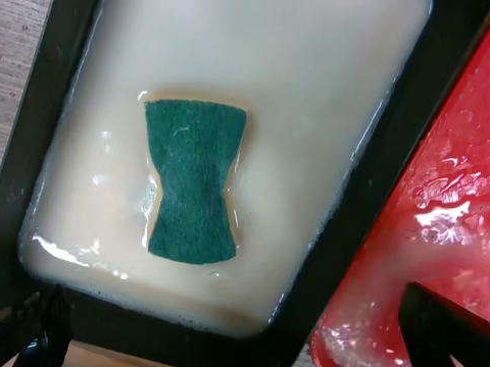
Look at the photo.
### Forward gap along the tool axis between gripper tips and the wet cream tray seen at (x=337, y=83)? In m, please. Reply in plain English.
Counting only the direction the gripper points, the wet cream tray seen at (x=337, y=83) is ahead of the jaw tips by 0.133 m.

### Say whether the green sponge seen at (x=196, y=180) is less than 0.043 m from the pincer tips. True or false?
False

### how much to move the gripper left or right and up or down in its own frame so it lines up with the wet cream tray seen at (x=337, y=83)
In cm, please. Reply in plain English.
The in-plane displacement from the gripper axis to the wet cream tray seen at (x=337, y=83) amounts to 6.1 cm to the right and 4.0 cm up.

